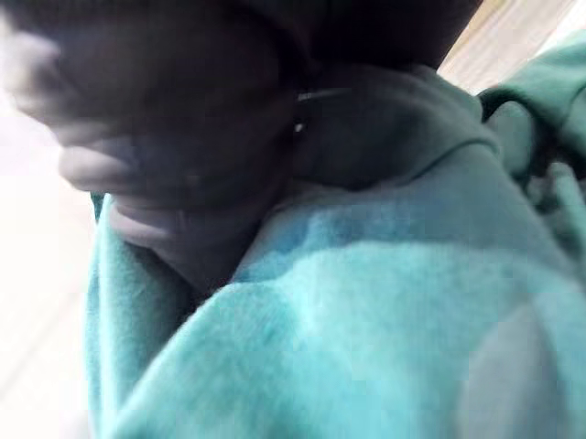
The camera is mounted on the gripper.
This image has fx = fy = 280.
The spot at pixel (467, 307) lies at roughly 50mm from the camera.
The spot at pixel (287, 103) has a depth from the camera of 66mm.
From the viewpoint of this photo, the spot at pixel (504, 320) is 48mm away.
